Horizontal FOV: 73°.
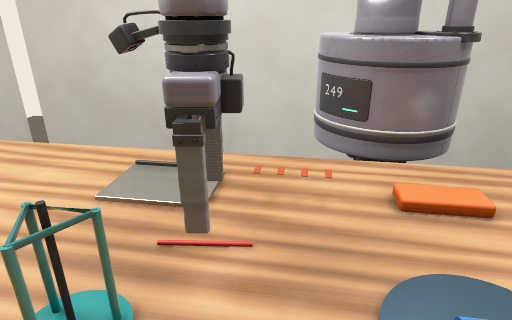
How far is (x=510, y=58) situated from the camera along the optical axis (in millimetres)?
2024

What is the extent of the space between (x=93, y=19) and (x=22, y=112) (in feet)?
2.710

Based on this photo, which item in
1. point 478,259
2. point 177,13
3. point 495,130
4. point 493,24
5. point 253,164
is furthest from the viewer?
point 495,130

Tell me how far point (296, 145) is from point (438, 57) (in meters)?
1.744

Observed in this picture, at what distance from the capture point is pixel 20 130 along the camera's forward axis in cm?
242.8

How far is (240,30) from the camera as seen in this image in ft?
7.217

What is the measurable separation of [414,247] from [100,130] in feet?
8.559

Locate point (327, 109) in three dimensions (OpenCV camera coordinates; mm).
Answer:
(170, -120, 826)

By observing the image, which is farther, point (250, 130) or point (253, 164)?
point (250, 130)

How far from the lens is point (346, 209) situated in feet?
1.711

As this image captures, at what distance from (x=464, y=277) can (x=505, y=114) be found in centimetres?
223.9

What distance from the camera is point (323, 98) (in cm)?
83.5

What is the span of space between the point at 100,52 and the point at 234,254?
2393 millimetres

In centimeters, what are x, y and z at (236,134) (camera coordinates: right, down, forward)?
(-13.8, -18.1, 246.9)

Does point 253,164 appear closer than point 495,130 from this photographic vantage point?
Yes

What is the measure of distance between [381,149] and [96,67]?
7.449 ft

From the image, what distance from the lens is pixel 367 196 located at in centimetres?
55.9

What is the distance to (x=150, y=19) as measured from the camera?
2.261m

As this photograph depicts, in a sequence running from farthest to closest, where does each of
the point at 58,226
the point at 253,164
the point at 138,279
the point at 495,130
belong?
the point at 495,130, the point at 253,164, the point at 138,279, the point at 58,226

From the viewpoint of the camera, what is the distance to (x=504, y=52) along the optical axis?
2.017 metres

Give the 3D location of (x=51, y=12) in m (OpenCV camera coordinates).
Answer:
(-1.379, -0.995, 2.346)

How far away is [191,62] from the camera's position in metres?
0.322

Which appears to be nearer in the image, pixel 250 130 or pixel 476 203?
pixel 476 203
